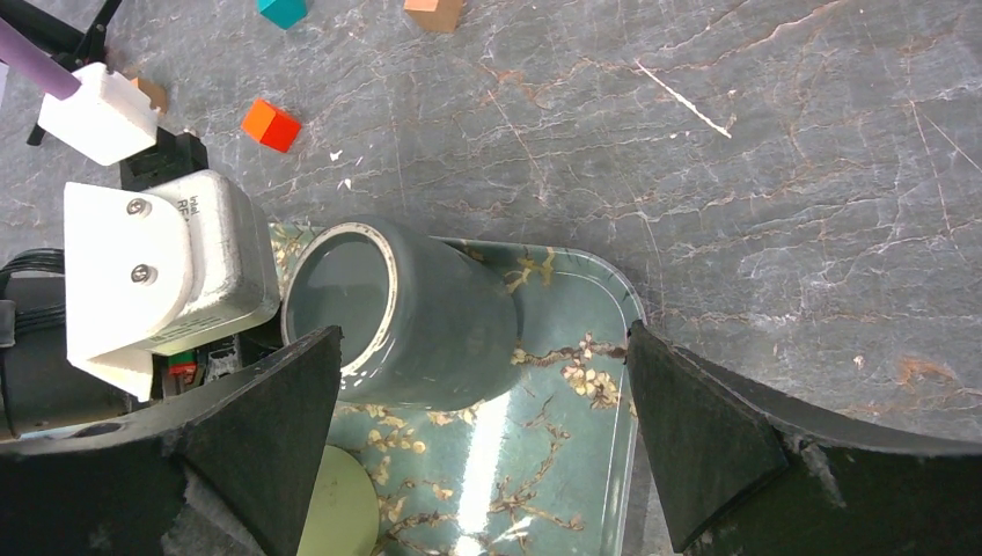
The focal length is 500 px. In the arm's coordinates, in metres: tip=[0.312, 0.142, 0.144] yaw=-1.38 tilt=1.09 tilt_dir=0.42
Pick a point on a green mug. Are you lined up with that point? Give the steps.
Green mug: at (417, 304)
Where the gripper would land if lowered straight down: (582, 344)
Gap right in the image ≈ -0.048 m
Gap up in the image ≈ 0.015 m
Image right, in the arm's axes = (cos(yaw), sin(yaw)) = (cos(-1.38), sin(-1.38)) = (0.190, -0.982)
Image up, in the arm's axes = (-sin(yaw), cos(yaw)) = (0.982, 0.190)
Move = gap right × image right + gap up × image up = -0.048 × (0.190, -0.982) + 0.015 × (0.982, 0.190) = (0.006, 0.050) m
Target = tip + move = (0.312, 0.142) + (0.006, 0.050) = (0.318, 0.192) m
Length of the move = √(0.006² + 0.050²) = 0.050 m
Lined up (within 0.02 m)? 0.050 ≥ 0.02, so no
